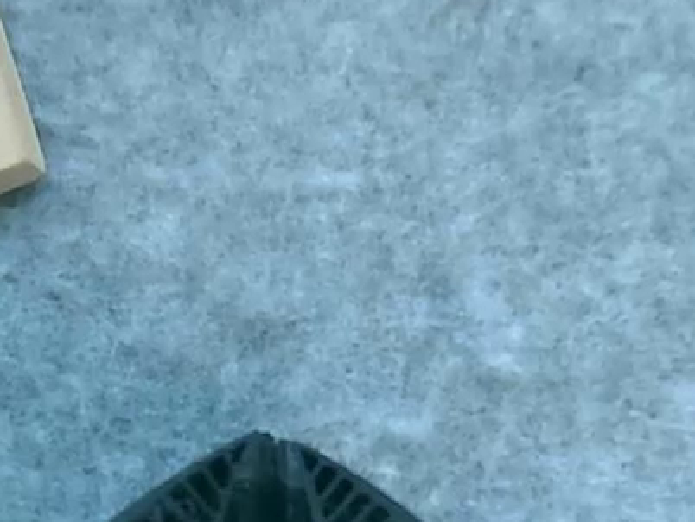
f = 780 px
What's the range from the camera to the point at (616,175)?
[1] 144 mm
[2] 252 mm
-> 1
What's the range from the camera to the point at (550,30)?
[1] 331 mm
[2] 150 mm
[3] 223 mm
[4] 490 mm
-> 2
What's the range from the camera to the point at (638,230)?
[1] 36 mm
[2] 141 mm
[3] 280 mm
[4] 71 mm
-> 2
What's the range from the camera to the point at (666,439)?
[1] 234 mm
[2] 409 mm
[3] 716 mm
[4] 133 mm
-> 4
